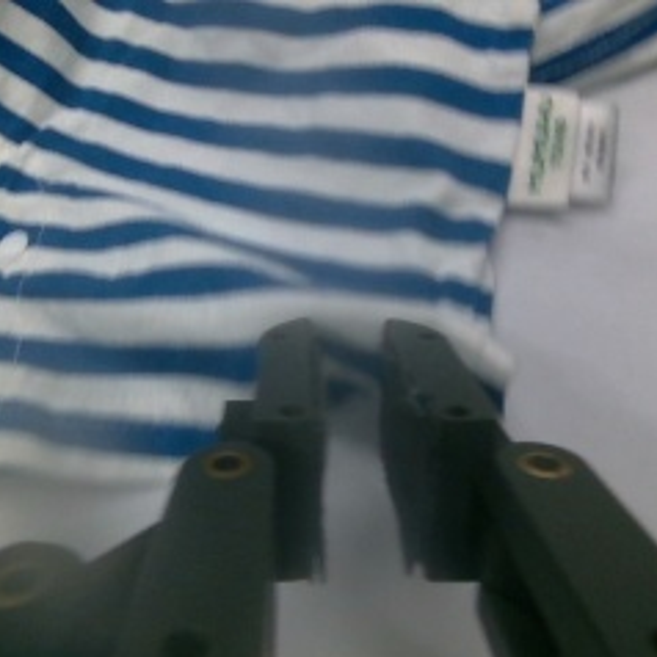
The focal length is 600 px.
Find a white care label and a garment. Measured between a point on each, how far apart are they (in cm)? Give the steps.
White care label: pixel (564, 155), depth ≈ 16.0 cm
Garment: pixel (216, 169), depth ≈ 18.0 cm
Difference across the image ≈ 9.6 cm
Depth difference = 18.0 - 16.0 = 2.0 cm
Distance = √(difference across the image² + depth difference²) = √(9.6² + 2.0²) = 9.8 cm
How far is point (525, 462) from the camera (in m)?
0.07
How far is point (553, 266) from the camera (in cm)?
14.8
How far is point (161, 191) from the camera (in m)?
0.18
